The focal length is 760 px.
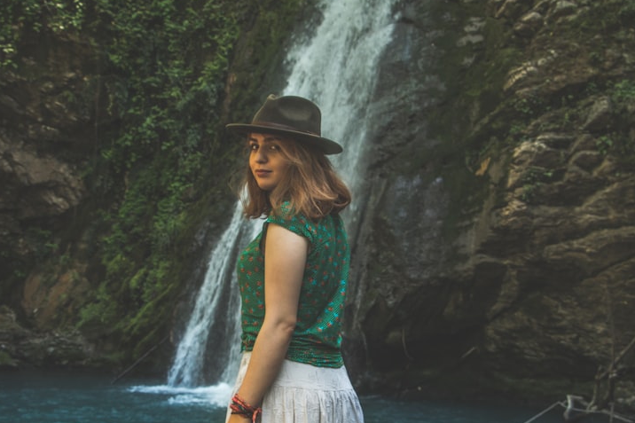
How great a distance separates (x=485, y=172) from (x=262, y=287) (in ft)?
29.7

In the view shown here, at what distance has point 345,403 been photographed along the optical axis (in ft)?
7.03

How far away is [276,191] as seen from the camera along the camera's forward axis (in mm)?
2204

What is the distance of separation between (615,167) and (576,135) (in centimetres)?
69

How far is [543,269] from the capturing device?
10161 mm

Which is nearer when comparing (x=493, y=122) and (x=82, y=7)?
(x=493, y=122)

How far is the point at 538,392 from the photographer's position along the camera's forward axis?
412 inches

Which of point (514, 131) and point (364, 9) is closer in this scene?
point (514, 131)

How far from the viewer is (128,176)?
1584cm

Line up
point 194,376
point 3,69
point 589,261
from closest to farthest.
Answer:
point 589,261
point 194,376
point 3,69

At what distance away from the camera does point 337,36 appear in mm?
13796

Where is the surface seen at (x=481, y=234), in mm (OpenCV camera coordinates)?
(2211, 315, 10361)

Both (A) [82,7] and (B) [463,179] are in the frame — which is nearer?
(B) [463,179]

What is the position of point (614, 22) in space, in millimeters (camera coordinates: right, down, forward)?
(4015, -2550, 10552)

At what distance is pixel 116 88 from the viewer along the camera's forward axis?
1580 centimetres

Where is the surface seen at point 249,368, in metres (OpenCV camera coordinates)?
(-0.18, 0.42, 2.02)

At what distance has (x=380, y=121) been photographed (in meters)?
11.9

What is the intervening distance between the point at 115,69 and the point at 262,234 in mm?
14758

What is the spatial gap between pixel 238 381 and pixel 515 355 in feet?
29.5

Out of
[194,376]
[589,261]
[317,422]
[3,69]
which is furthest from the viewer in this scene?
[3,69]

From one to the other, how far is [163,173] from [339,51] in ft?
14.8

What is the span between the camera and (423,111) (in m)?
11.7

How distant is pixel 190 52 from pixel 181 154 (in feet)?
7.78
